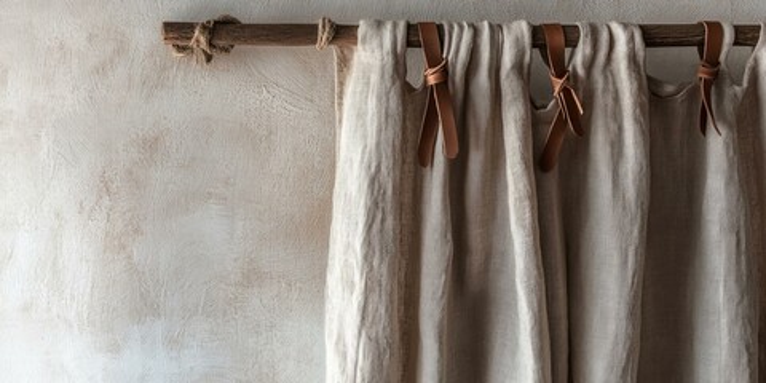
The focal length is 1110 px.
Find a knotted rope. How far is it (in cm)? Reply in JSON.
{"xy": [205, 40], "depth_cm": 178.4}
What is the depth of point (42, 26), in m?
1.893
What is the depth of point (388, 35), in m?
1.739
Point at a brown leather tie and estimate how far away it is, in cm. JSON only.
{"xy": [560, 96], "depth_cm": 172.9}
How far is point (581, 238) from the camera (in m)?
1.789
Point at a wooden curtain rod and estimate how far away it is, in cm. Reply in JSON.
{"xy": [412, 35], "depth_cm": 176.2}
